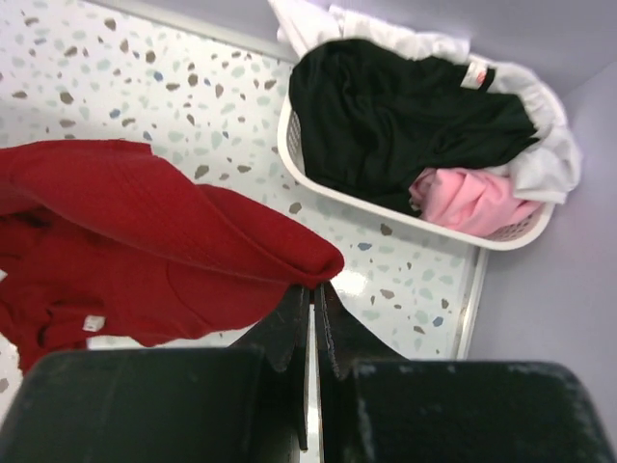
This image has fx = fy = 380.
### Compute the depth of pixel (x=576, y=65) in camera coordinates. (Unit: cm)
46.8 cm

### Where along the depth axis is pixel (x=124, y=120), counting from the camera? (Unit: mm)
531 mm

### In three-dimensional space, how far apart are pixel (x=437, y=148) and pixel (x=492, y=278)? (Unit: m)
0.215 m

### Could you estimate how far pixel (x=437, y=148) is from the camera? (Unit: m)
0.465 m

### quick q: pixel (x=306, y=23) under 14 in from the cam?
No

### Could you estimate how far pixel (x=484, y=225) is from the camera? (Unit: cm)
45.9 cm

